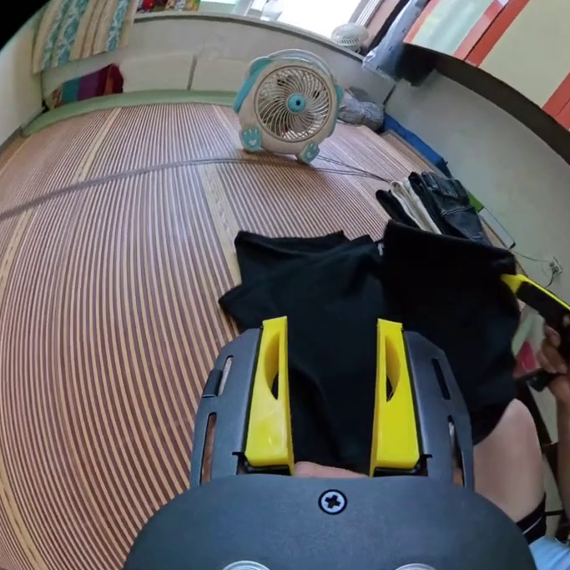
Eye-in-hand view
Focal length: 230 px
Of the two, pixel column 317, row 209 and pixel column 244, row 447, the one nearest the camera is pixel column 244, row 447.
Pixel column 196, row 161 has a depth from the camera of 49 cm.
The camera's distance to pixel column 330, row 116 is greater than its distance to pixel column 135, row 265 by 27 cm.
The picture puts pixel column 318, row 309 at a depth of 32 cm.
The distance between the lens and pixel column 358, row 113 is 117 cm.
